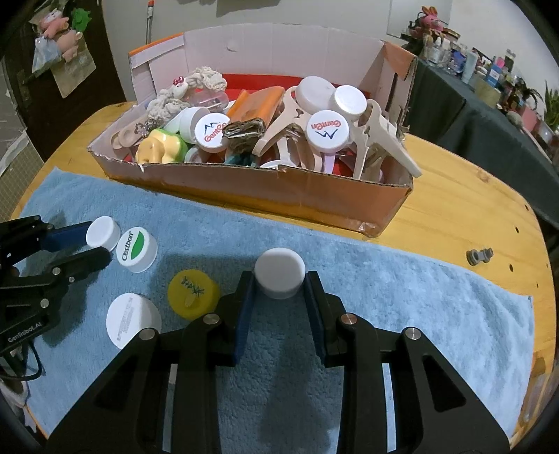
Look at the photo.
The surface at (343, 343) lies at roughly seven centimetres from the camera.
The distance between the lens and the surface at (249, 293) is ten centimetres.
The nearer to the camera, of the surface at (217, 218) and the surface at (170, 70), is the surface at (217, 218).
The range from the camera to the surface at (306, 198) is twelve centimetres.
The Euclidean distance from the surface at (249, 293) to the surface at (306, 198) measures six centimetres.
